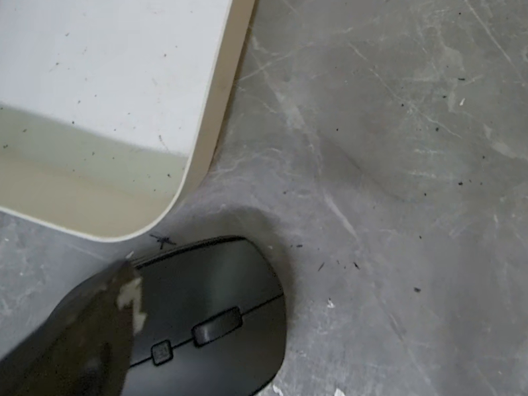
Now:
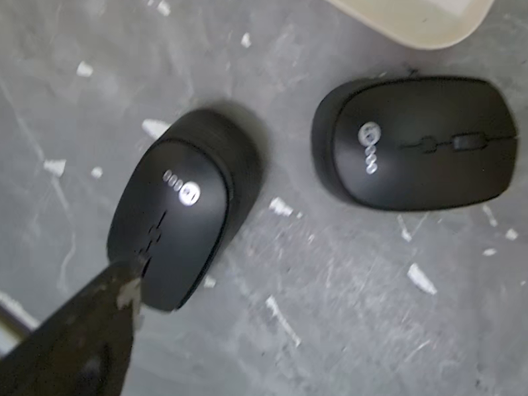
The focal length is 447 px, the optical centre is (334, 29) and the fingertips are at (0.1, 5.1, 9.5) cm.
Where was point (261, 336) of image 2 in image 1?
out of view
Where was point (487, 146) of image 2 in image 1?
[244, 322]
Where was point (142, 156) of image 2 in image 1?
out of view
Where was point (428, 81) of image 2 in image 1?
[169, 259]
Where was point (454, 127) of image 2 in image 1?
[199, 314]
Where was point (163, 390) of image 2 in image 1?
out of view
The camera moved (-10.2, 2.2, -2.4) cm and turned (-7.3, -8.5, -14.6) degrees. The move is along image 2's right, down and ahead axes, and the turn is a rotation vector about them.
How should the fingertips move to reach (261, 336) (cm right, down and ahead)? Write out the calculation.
In image 1: out of view, so can't triangulate
Depth: about 23.4 cm
Right of the camera: about -3.9 cm
Down from the camera: about 15.0 cm
Offset = (right, down, depth) - fingertips = (-3.9, 15.0, 23.4) - (0.1, 5.1, 9.5) = (-4.0, 9.9, 13.9) cm
Between the fingers? no
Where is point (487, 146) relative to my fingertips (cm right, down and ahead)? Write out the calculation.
In image 1: (244, 322)
Lens distortion: small
With the camera's turn undone = (244, 322) rotated by (7.3, 8.5, 14.6) degrees = (257, 220)
Parallax in x = 257 - 487 = -230 px
Pixels from centre = 257 - 334 = -77 px
Depth = (focal length * move right - pixels from centre * move ahead) / parallax = (447 * (-10.2) - (-77) * (-2.4)) / (-230) = (-4559.4 - 184.8) / (-230) = -4744.2 / (-230) = 20.6 cm
Right of the camera: about 7.0 cm
Down from the camera: about 5.0 cm
Offset = (right, down, depth) - fingertips = (7.0, 5.0, 20.6) - (0.1, 5.1, 9.5) = (6.9, -0.1, 11.1) cm
Between the fingers? no
